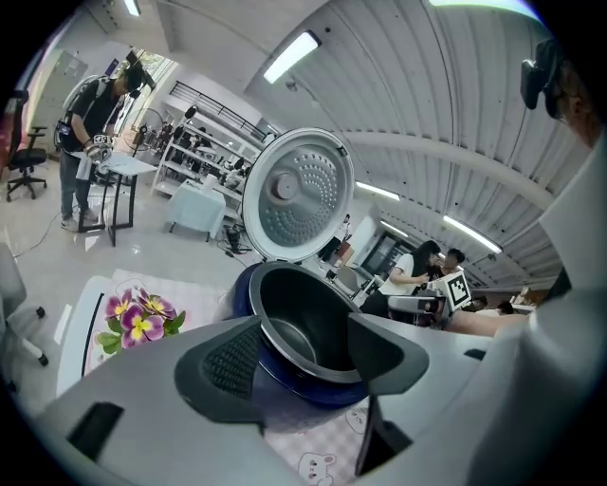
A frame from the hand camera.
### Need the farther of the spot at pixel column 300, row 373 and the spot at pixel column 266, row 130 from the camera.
My answer is the spot at pixel column 266, row 130.

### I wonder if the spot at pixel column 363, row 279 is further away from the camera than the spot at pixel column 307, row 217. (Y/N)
Y

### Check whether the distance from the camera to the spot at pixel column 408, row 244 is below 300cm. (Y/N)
N

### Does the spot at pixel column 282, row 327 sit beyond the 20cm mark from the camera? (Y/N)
Y

